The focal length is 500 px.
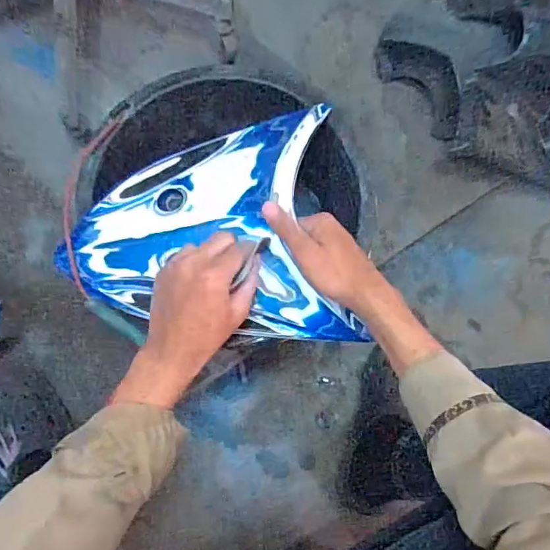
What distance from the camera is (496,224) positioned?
85.8 cm

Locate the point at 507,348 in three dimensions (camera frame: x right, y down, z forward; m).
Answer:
(0.398, 0.127, 0.827)

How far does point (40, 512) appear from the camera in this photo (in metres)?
0.333

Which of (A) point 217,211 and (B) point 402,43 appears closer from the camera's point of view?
(A) point 217,211

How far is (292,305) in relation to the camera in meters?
0.517

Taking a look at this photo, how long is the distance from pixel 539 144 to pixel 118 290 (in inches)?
28.20

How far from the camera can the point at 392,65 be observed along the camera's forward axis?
0.926 metres

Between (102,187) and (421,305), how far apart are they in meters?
0.515

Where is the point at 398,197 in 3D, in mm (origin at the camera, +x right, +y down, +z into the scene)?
(206, -120, 849)

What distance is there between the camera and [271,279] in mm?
513

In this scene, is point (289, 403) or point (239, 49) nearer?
point (289, 403)

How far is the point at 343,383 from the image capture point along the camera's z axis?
0.784 meters

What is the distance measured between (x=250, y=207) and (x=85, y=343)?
18.06 inches

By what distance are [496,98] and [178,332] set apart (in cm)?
67.4

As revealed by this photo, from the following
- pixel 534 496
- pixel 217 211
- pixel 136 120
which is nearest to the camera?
pixel 534 496

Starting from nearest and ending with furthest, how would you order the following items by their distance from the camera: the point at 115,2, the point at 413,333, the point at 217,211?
the point at 413,333 < the point at 217,211 < the point at 115,2

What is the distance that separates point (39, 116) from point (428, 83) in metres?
0.649

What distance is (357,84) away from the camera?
936 mm

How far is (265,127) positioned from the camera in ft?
1.941

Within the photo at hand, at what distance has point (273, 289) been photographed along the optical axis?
514 mm

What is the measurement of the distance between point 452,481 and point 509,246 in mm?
595

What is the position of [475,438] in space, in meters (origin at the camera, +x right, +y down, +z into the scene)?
(0.153, 0.124, 0.357)
